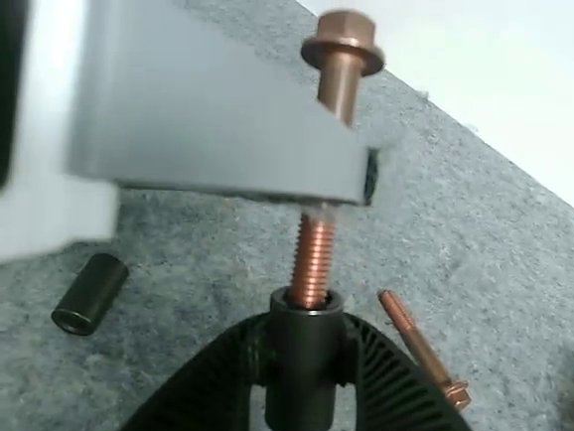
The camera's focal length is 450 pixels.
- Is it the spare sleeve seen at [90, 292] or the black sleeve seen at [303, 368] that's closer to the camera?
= black sleeve
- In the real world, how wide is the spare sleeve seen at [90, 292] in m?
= 0.018
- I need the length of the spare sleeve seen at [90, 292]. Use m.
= 0.038
